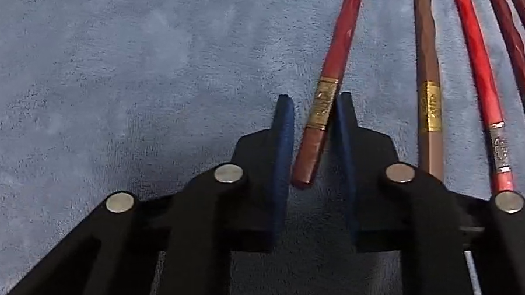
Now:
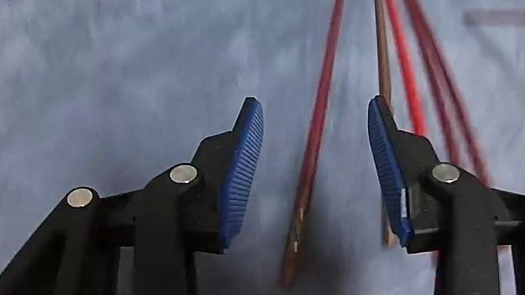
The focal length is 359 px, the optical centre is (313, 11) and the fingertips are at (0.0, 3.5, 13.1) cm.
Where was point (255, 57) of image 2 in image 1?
out of view
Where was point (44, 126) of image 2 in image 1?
out of view
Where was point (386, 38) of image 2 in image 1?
out of view
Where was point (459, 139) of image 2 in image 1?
[521, 34]
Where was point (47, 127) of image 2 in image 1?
out of view
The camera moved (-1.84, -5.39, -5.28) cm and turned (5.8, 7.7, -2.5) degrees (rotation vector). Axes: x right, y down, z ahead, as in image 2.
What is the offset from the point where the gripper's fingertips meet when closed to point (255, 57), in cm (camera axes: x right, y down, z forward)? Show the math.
Same point in image 1: out of view, so can't triangulate
Estimated depth: about 22.1 cm
Right of the camera = (x - centre x) * depth / focal length = (255 - 313) * 22.1 / 359 = -3.6 cm
Down from the camera = (y - centre y) * depth / focal length = (57 - 11) * 22.1 / 359 = 2.8 cm
Offset = (right, down, depth) - fingertips = (-3.6, 2.8, 22.1) - (0.0, 3.5, 13.1) = (-3.6, -0.7, 9.0) cm
Between the fingers? no
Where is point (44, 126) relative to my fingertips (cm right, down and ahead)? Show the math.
Same point in image 1: out of view, so can't triangulate
Estimated depth: about 15.4 cm
Right of the camera: about -15.3 cm
Down from the camera: about 6.6 cm
Offset = (right, down, depth) - fingertips = (-15.3, 6.6, 15.4) - (0.0, 3.5, 13.1) = (-15.3, 3.1, 2.3) cm
Between the fingers? no
